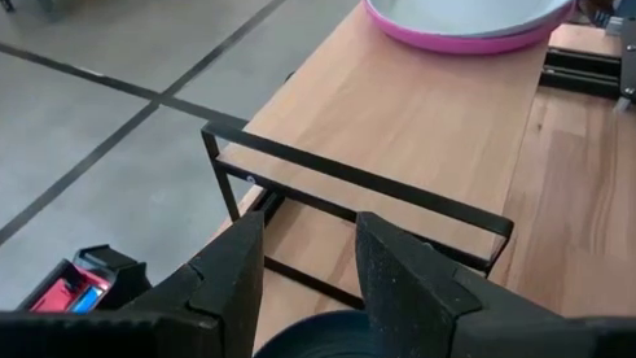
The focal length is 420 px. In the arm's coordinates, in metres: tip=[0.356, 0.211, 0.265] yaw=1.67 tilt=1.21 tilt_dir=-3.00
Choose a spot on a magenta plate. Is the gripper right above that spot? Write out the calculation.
Magenta plate: at (466, 43)
Spot straight below the gripper: below the image
Offset right in the image ≈ 0.145 m
Offset up in the image ≈ 0.273 m
Image right, in the arm's axes = (cos(yaw), sin(yaw)) = (cos(1.67), sin(1.67)) = (-0.099, 0.995)
Image up, in the arm's axes = (-sin(yaw), cos(yaw)) = (-0.995, -0.099)
Move = offset right · image right + offset up · image up = 0.145 · (-0.099, 0.995) + 0.273 · (-0.995, -0.099) = (-0.286, 0.117) m
Goal = tip + move = (0.356, 0.211) + (-0.286, 0.117) = (0.070, 0.328) m
Length of the move = √((-0.286)² + 0.117²) = 0.309 m
Lined up (within 0.02 m)? 0.309 ≥ 0.02, so no
